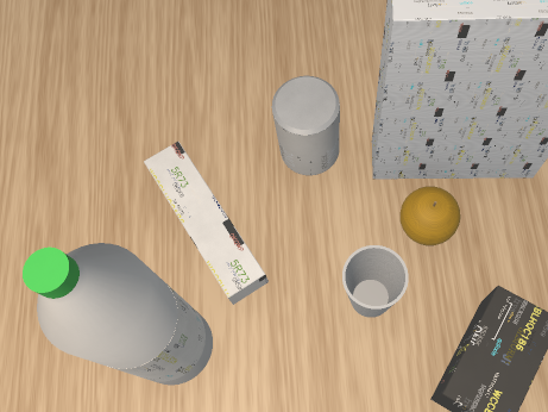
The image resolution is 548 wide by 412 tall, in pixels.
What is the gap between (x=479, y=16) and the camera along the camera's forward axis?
44.4 centimetres

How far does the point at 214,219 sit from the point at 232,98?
18.7 centimetres

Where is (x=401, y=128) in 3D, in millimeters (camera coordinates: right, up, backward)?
(130, 80, -600)

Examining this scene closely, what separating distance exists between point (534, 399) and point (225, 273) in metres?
0.359

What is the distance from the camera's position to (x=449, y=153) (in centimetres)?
64.6

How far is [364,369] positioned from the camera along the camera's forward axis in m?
0.635

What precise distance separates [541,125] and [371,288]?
25.0 centimetres

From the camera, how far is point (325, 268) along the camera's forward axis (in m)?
0.682

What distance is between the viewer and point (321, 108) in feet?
2.086

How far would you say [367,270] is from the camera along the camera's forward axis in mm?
644

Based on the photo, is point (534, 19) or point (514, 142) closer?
point (534, 19)

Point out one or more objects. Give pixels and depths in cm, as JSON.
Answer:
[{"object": "can", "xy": [307, 124], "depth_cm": 63.0}, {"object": "box", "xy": [496, 361], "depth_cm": 55.0}]

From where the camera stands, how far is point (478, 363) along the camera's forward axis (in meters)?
0.551

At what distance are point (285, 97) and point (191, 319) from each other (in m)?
0.257

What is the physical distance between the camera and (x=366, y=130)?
0.744 m

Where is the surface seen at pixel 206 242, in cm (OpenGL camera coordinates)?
(-7.7, -4.1, -67.2)
